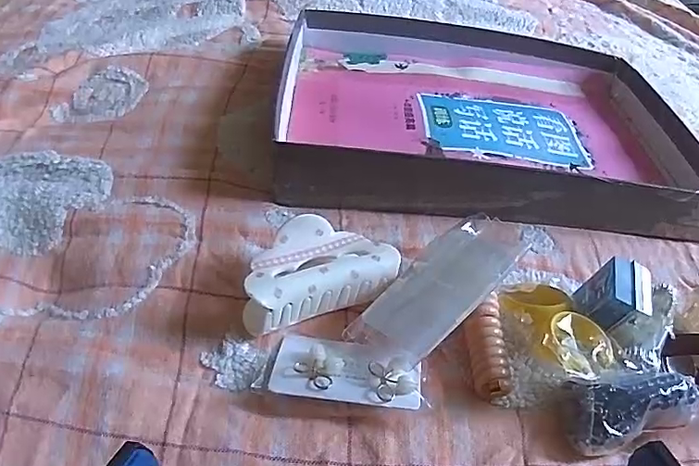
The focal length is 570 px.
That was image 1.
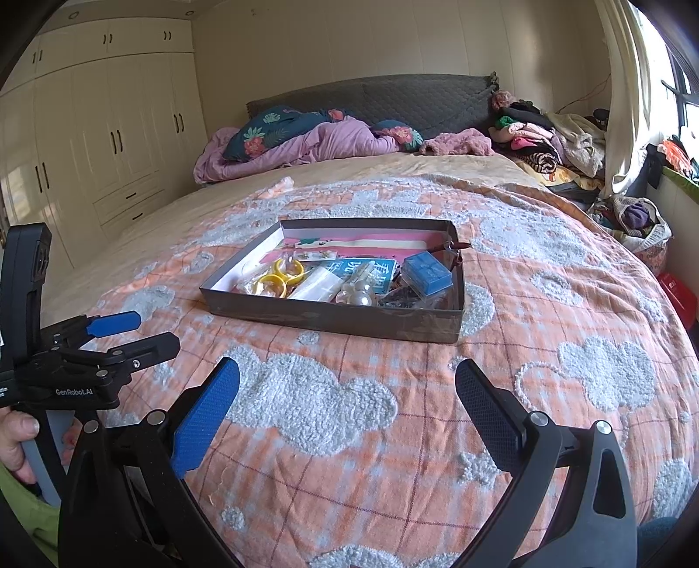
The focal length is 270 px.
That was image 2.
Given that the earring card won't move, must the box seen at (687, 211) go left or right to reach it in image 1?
left
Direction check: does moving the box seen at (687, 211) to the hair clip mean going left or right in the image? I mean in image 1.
left
